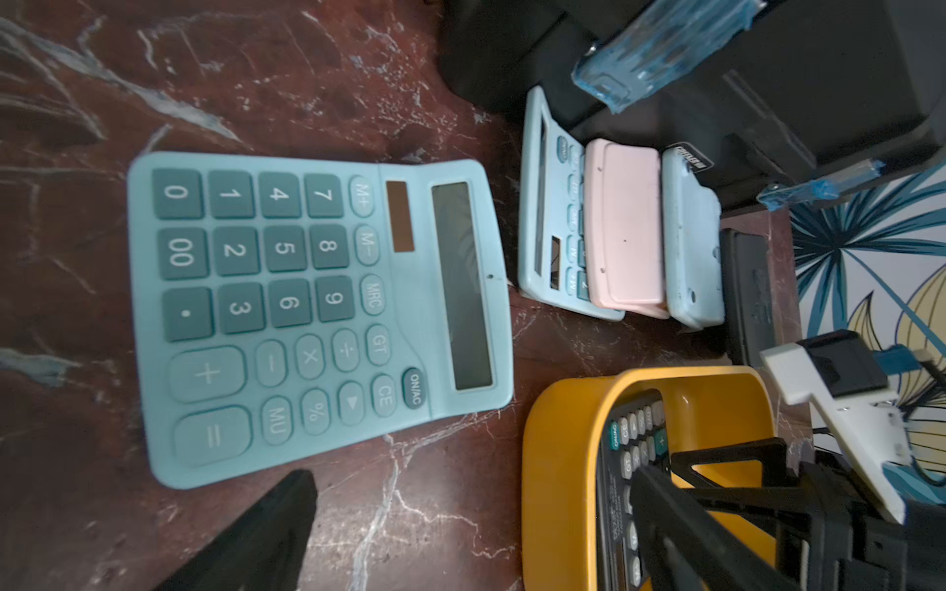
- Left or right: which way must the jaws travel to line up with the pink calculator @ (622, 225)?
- The pink calculator @ (622, 225)? right.
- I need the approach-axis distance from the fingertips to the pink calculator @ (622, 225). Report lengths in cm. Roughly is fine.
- Around 17 cm forward.
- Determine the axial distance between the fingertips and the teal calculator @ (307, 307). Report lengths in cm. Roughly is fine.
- It's 6 cm.
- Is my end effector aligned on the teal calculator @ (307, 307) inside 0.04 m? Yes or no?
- No.
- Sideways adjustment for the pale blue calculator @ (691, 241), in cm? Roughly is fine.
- Something like 17 cm right.
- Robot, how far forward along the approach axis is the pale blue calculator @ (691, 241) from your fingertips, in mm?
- 177 mm or so.
